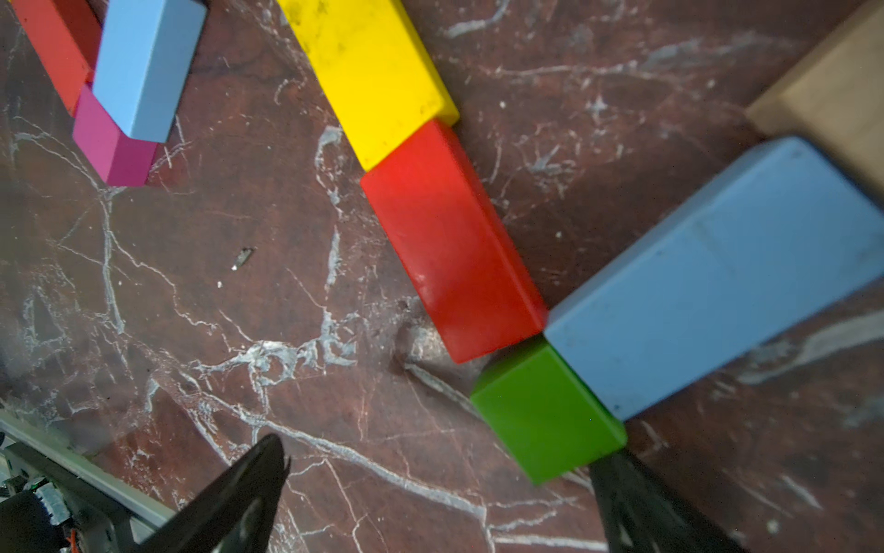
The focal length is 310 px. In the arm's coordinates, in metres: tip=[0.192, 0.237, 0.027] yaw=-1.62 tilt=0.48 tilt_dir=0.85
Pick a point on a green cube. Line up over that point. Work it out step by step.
Green cube: at (545, 412)
Where the gripper would land: (458, 410)
Offset right in the image ≈ 0.030 m
Offset up in the image ≈ 0.016 m
Image right, in the arm's axes = (cos(yaw), sin(yaw)) = (cos(-1.62), sin(-1.62)) = (-0.049, -0.999)
Image up, in the arm's axes = (-sin(yaw), cos(yaw)) = (0.999, -0.049)
Move = offset right × image right + offset up × image up = 0.030 × (-0.049, -0.999) + 0.016 × (0.999, -0.049) = (0.015, -0.031) m
Target = tip + move = (0.192, 0.237) + (0.015, -0.031) = (0.207, 0.206) m
Distance to move = √(0.015² + (-0.031)²) = 0.034 m
Already lined up (within 0.02 m)? 0.034 ≥ 0.02, so no
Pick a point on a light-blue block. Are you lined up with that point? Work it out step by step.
Light-blue block: at (717, 277)
Where the gripper would land: (458, 410)
Offset right in the image ≈ 0.062 m
Offset up in the image ≈ 0.054 m
Image right, in the arm's axes = (cos(yaw), sin(yaw)) = (cos(-1.62), sin(-1.62)) = (-0.049, -0.999)
Image up, in the arm's axes = (-sin(yaw), cos(yaw)) = (0.999, -0.049)
Move = offset right × image right + offset up × image up = 0.062 × (-0.049, -0.999) + 0.054 × (0.999, -0.049) = (0.051, -0.065) m
Target = tip + move = (0.192, 0.237) + (0.051, -0.065) = (0.243, 0.172) m
Distance to move = √(0.051² + (-0.065)²) = 0.083 m
Lined up (within 0.02 m)? 0.083 ≥ 0.02, so no
